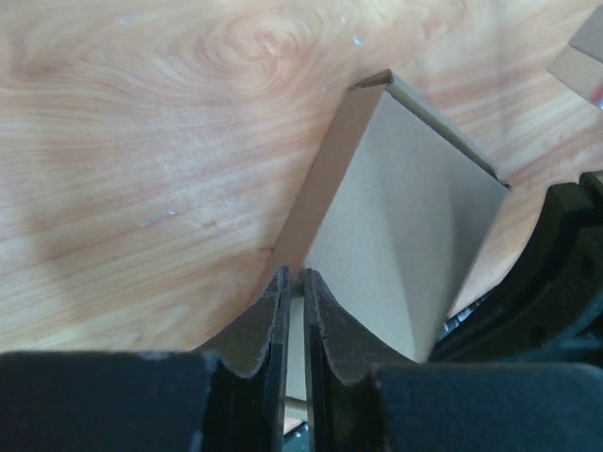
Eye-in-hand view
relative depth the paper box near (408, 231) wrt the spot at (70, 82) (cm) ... 4.7
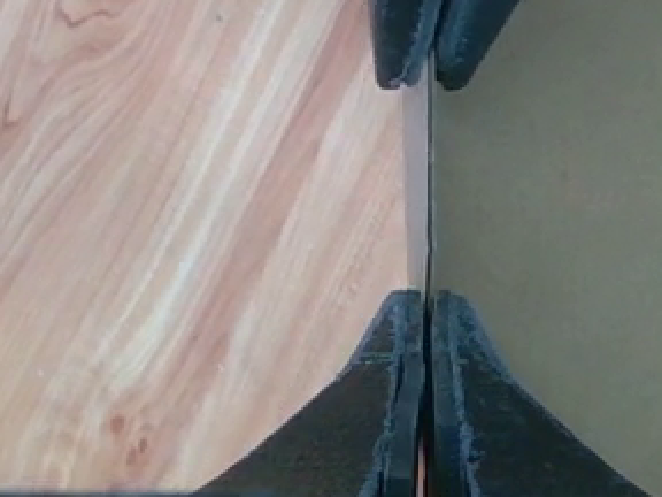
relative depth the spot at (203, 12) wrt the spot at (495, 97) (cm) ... 5.5
